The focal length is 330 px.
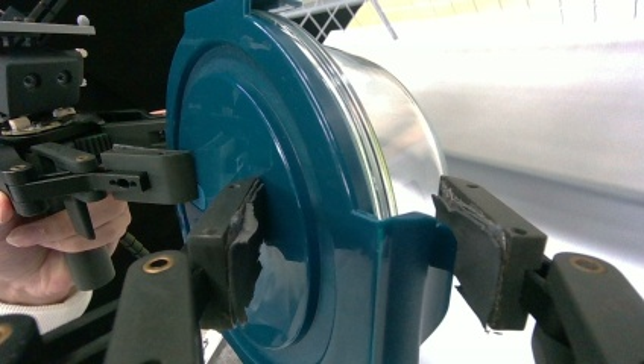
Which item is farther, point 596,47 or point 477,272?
point 596,47

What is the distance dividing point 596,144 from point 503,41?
160mm

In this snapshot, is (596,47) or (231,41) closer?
(231,41)

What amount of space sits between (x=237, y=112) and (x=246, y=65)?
0.014 meters

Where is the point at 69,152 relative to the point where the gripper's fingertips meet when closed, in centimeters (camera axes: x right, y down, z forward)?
(-12.6, -2.0, 4.0)

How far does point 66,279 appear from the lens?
22.0 cm

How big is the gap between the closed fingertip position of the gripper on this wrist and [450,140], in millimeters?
252

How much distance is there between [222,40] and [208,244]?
0.222 feet

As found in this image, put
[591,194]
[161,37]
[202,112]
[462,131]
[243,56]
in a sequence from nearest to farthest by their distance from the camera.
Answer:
[243,56]
[202,112]
[591,194]
[462,131]
[161,37]

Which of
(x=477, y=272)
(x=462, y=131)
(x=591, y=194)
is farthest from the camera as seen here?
(x=462, y=131)

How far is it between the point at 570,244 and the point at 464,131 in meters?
0.135

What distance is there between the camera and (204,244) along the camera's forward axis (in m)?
0.065

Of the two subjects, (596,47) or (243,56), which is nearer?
(243,56)

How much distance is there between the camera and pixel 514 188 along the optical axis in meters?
0.283

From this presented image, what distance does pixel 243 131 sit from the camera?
0.329ft

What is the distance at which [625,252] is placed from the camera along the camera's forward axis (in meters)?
0.219

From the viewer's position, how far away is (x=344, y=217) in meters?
0.074

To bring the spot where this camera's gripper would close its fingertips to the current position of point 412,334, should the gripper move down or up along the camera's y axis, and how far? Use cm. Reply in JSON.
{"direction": "down", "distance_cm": 2.9}

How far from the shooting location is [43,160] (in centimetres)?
15.6

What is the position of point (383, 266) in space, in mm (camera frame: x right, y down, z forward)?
(13, 18, 69)

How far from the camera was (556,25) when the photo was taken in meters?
0.320

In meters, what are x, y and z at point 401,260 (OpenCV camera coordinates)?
(0.017, 0.017, 0.070)

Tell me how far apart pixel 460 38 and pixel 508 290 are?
399 mm

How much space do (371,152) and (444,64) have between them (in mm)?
359

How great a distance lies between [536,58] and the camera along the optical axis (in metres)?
0.314

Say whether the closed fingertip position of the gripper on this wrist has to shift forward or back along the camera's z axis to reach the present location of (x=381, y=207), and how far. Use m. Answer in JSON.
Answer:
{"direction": "back", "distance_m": 0.036}

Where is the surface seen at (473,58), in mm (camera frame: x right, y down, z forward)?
(168, -137, 364)
